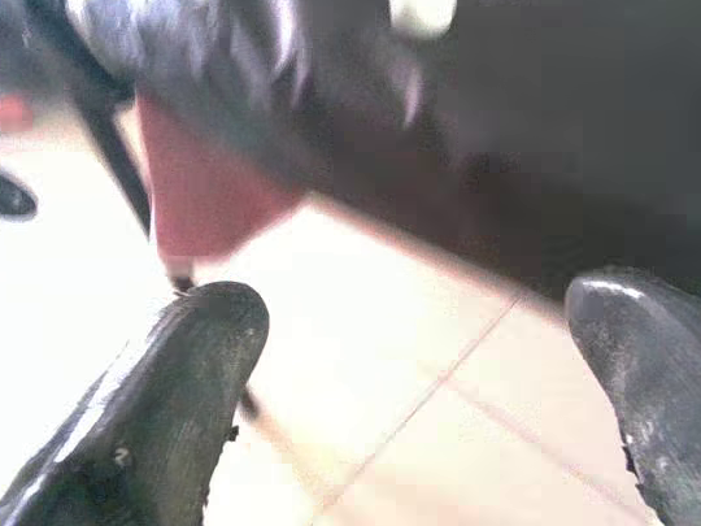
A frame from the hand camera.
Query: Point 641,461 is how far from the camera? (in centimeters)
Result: 7.7 cm from the camera.
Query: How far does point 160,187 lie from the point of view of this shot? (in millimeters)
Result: About 409 mm.
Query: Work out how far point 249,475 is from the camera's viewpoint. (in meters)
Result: Maybe 0.800 m.
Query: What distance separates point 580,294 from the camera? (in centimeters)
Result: Around 9.7 cm.
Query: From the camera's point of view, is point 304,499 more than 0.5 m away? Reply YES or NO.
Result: YES
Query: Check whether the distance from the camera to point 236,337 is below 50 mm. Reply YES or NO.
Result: NO
